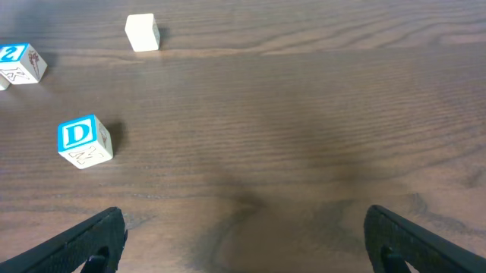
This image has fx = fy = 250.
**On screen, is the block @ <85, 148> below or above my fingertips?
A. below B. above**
B.

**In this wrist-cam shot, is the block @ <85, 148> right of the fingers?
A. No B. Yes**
A.

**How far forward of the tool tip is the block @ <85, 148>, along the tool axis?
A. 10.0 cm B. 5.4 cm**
A.

